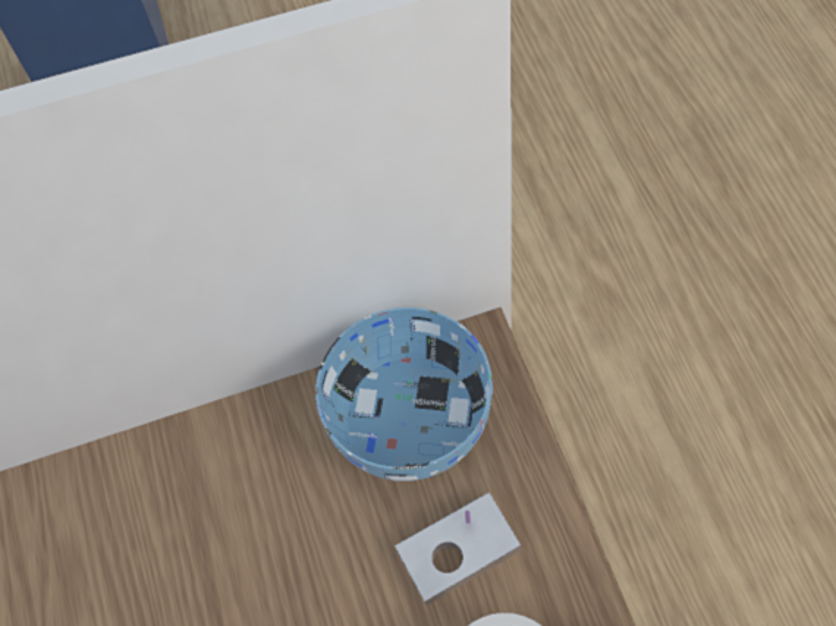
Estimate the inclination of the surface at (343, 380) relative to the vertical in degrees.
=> 23°
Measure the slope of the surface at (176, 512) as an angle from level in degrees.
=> 0°
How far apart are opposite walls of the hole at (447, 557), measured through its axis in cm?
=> 2.7 centimeters
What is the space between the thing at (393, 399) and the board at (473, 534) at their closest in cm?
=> 3.5 centimeters
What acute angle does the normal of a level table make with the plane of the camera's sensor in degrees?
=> 62°
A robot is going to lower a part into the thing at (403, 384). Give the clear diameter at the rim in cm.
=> 15.0 centimeters
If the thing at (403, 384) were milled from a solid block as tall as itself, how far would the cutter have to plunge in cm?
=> 6.6 centimeters
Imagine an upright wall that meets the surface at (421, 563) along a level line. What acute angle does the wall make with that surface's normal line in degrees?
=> 0°
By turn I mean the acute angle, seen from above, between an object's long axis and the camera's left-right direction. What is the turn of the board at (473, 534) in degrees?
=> 28°
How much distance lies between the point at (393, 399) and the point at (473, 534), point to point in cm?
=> 15.1 centimeters
